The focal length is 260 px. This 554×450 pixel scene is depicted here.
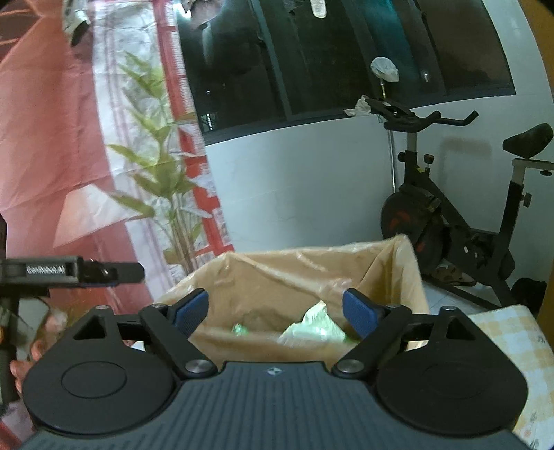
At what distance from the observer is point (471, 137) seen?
3.041 ft

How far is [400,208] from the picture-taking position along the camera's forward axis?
1.259 metres

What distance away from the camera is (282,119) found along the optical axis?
1362 millimetres

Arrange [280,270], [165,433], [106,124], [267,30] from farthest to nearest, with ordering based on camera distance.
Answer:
1. [267,30]
2. [106,124]
3. [280,270]
4. [165,433]

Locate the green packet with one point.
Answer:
(312,329)

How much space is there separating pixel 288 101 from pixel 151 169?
0.976 metres

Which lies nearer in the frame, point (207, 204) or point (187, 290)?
point (187, 290)

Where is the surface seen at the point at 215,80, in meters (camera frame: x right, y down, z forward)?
(-0.332, -0.821, 1.226)

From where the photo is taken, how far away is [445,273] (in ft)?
3.905

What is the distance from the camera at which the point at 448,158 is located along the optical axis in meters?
1.114

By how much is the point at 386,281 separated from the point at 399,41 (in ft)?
5.622

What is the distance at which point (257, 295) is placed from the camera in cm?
42.0

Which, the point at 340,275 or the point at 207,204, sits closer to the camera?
the point at 340,275

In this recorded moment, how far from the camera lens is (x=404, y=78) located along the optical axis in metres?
1.306

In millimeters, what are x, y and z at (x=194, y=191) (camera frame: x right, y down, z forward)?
(-274, -130, 831)

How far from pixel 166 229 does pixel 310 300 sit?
21.13 inches

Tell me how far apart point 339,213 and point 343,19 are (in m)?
1.420

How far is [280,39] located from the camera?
1275mm
